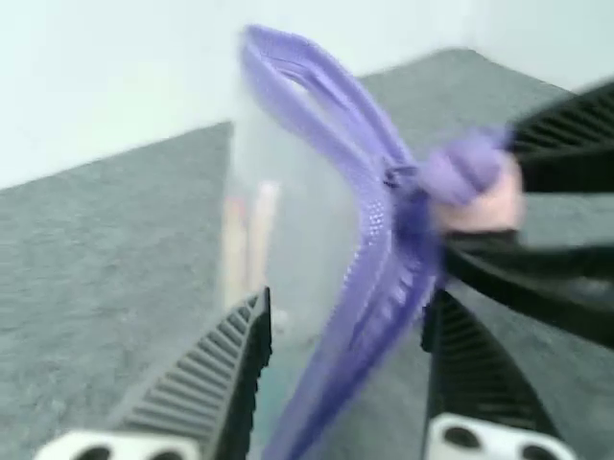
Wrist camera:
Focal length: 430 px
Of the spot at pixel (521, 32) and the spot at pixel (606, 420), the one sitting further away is the spot at pixel (521, 32).
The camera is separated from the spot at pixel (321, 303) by 33.3 centimetres.
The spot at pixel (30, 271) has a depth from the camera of 36.6 centimetres.
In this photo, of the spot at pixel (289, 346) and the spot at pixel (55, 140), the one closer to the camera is the spot at pixel (289, 346).
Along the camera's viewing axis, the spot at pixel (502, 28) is 71.5 centimetres out.
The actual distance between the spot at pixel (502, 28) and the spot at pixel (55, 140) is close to 68.3 centimetres.
